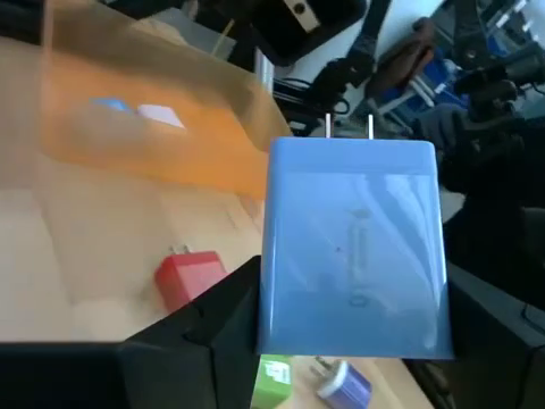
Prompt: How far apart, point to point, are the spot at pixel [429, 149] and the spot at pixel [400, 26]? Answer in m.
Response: 3.230 m

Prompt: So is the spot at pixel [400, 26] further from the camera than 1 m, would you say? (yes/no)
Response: yes

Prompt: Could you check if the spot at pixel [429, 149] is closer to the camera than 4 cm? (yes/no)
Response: no

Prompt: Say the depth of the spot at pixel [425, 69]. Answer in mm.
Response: 2994 mm

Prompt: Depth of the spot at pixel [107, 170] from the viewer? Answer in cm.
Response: 34.1 cm

